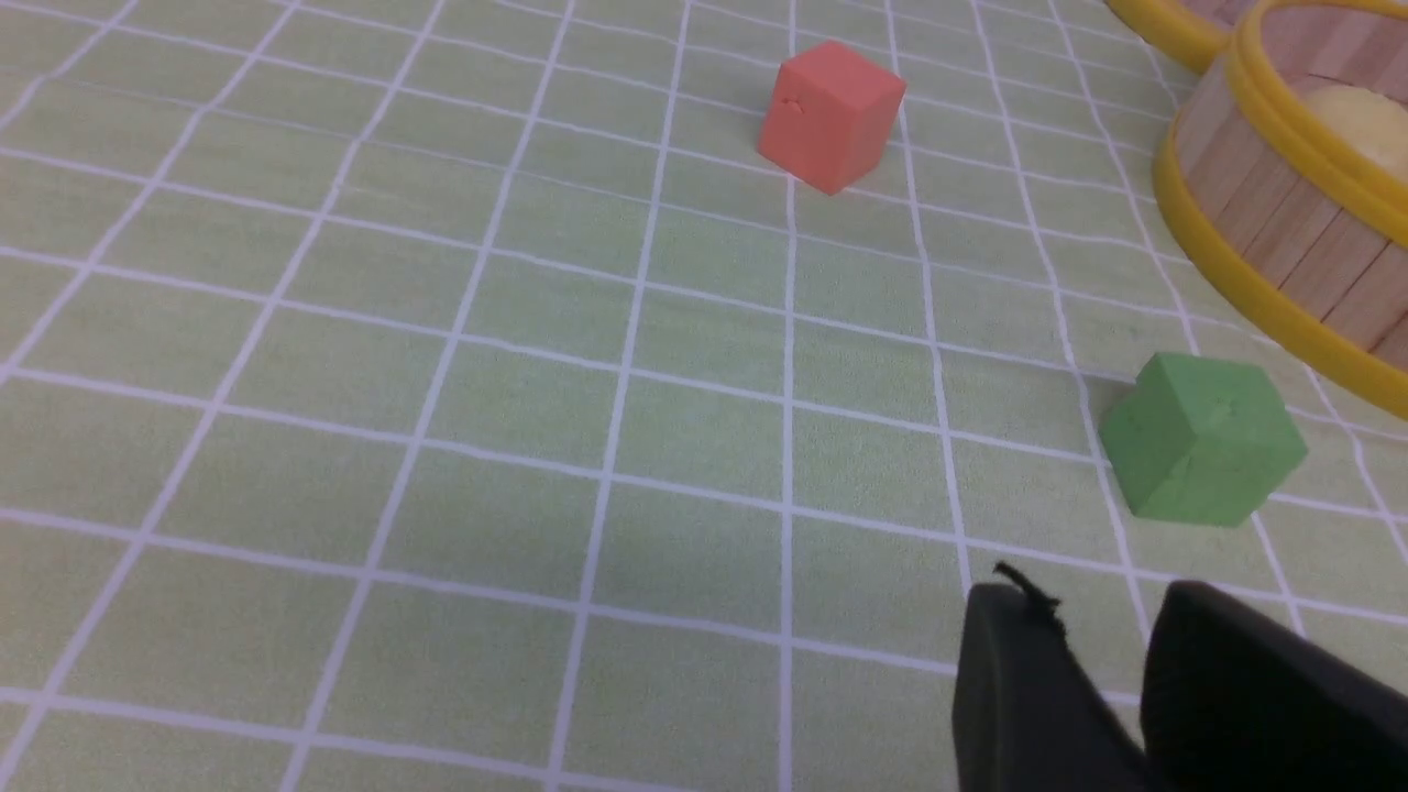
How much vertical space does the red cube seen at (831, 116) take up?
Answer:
1.5 in.
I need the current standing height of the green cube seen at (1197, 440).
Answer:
1.4 in.
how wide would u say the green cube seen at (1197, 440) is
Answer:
2.2 in.
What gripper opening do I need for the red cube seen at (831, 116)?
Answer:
1.9 in.
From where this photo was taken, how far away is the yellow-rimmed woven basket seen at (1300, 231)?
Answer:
13.8 in.
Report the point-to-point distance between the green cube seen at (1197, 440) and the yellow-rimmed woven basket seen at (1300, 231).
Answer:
5.4 in.
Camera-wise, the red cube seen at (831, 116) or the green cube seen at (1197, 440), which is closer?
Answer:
The green cube.
